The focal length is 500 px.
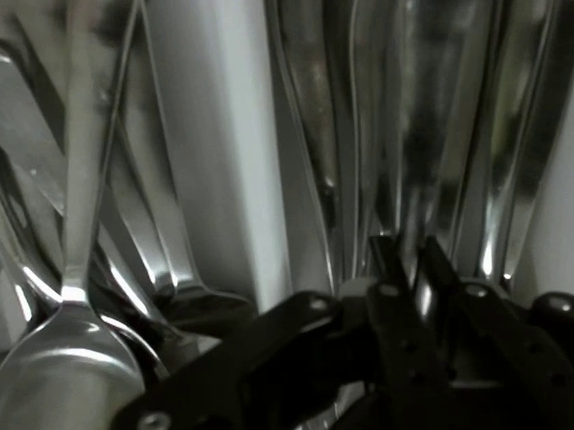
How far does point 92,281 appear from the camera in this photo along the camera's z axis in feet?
0.604

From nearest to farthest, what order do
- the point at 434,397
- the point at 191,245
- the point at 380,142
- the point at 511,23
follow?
the point at 434,397
the point at 511,23
the point at 380,142
the point at 191,245

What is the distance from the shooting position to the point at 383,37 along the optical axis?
14.9 centimetres

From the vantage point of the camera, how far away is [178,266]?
0.186m

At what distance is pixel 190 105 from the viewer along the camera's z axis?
16.2 centimetres

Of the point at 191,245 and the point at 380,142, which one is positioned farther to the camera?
the point at 191,245

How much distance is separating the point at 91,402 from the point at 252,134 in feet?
0.361

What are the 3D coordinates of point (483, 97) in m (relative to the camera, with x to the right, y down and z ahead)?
(0.062, -0.037, 0.157)

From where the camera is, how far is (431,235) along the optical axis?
0.181 meters

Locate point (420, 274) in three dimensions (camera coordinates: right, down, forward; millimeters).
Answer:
(42, 18, 155)

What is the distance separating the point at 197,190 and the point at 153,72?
44 mm

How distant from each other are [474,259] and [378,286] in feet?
0.265

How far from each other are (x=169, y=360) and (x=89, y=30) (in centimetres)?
12.2

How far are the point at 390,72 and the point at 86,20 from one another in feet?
0.291

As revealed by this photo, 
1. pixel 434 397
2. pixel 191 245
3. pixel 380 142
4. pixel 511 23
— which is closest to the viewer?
pixel 434 397

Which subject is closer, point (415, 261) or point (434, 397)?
point (434, 397)

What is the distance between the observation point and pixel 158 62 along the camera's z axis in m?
0.154

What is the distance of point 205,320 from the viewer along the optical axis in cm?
19.7

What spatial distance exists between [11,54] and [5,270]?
7.8cm

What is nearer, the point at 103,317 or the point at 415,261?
the point at 415,261

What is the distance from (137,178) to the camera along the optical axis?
0.170 m

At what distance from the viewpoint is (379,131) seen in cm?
16.5

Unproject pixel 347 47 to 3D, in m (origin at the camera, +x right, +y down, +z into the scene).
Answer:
(0.018, -0.051, 0.150)
